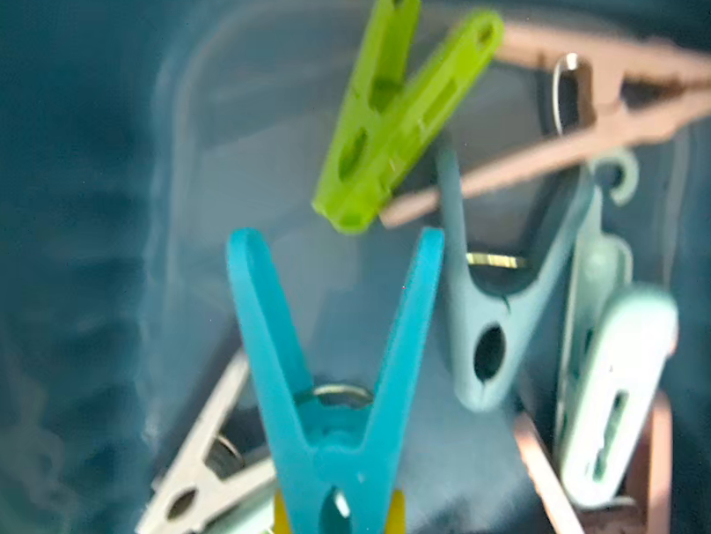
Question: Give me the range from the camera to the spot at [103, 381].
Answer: Somewhere near 0.148 metres.

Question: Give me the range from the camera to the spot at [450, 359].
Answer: Somewhere near 0.141 metres.

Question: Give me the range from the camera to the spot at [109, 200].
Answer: Somewhere near 0.139 metres.

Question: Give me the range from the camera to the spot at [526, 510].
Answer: Somewhere near 0.156 metres.

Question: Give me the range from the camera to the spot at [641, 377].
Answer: Somewhere near 0.121 metres.

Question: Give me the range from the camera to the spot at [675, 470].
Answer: Somewhere near 0.143 metres.

